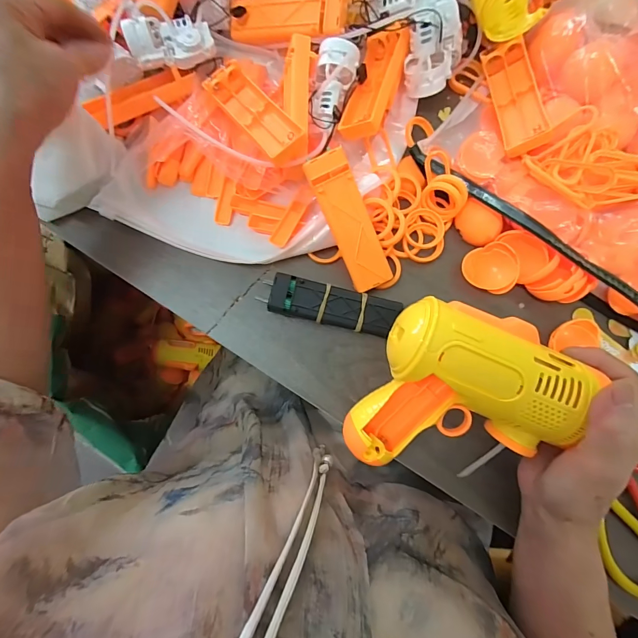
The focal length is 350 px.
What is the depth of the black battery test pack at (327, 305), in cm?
29.6
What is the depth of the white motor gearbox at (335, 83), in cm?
29.3
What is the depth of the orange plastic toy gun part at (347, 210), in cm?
27.9
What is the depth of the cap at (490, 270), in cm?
30.1
